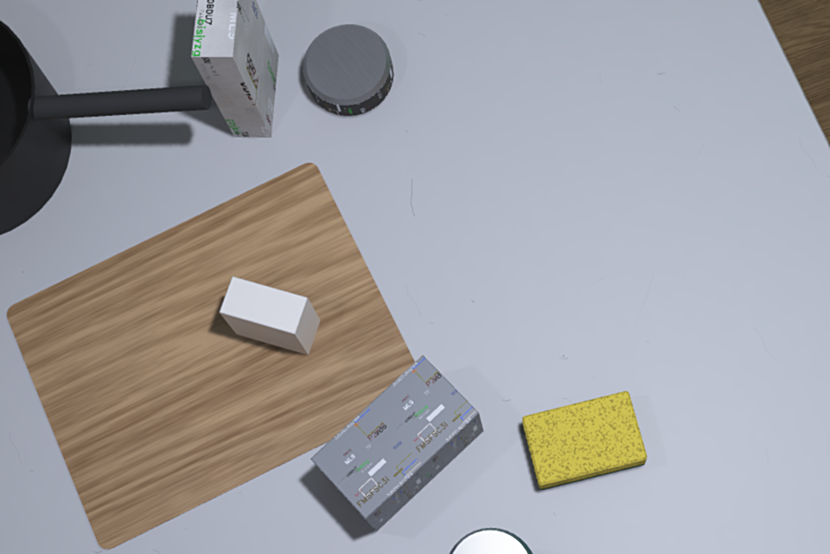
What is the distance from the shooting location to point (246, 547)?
130.8 centimetres

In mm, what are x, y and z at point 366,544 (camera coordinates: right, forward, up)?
(-43, 1299, -236)

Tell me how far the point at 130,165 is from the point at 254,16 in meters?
0.206

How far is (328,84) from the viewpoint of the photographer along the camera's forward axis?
4.590 feet

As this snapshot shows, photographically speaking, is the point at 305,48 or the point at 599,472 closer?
the point at 599,472

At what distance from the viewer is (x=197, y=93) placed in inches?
50.67

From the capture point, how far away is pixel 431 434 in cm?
124.4

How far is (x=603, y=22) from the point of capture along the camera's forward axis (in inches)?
56.29

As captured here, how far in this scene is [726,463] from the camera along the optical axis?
4.233 feet

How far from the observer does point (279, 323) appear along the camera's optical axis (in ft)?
4.227

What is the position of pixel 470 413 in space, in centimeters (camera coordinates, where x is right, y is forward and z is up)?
(4.7, 124.6, -11.6)

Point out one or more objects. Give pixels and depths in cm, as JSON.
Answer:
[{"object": "can", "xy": [348, 70], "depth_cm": 140.1}]

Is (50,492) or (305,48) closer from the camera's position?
(50,492)

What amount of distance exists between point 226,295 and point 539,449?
12.08 inches

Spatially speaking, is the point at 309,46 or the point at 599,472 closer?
the point at 599,472

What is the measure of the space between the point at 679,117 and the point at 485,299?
25.5cm

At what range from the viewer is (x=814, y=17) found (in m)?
2.167

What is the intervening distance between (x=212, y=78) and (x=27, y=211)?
248mm
